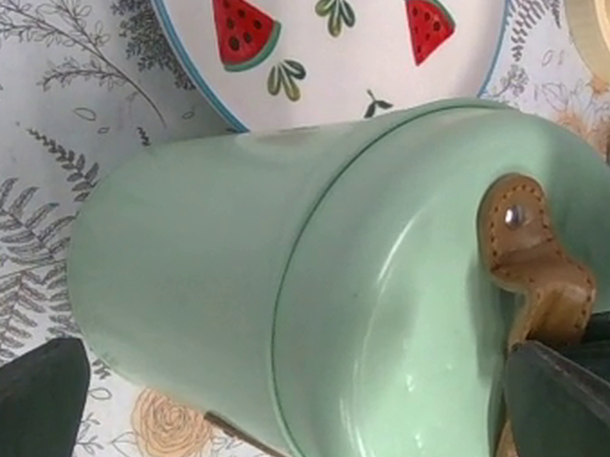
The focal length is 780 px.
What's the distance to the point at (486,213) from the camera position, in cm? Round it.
About 17 cm from the camera.
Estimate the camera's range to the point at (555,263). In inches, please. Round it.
7 in from the camera.
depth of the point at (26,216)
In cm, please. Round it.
Looks like 28 cm.
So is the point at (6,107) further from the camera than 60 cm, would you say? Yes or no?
No.
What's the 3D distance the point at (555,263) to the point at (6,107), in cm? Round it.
Approximately 20 cm.
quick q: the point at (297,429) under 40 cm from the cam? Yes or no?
Yes.
